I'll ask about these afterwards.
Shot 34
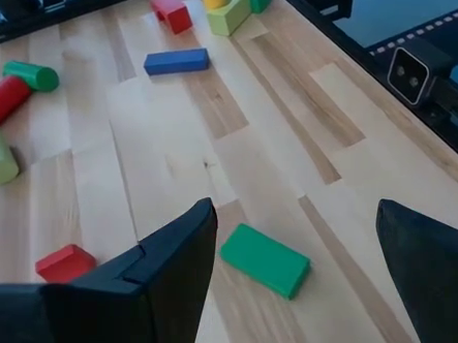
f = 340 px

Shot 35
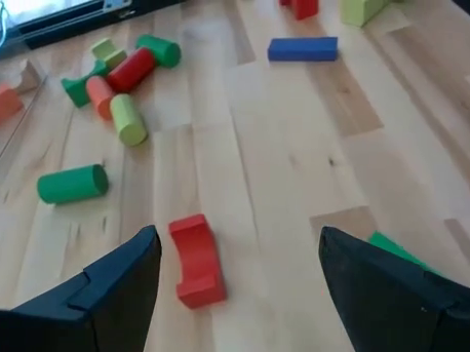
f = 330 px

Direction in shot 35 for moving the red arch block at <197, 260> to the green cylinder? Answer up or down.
Up

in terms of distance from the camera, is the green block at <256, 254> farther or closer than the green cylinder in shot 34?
Closer

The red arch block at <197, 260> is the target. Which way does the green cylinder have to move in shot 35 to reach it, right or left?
Right

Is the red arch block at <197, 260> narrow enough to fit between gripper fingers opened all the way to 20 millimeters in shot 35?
No

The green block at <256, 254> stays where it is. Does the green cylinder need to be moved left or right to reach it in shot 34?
Right

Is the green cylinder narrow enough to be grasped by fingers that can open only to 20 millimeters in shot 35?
No

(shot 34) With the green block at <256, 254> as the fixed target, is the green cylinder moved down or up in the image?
Down

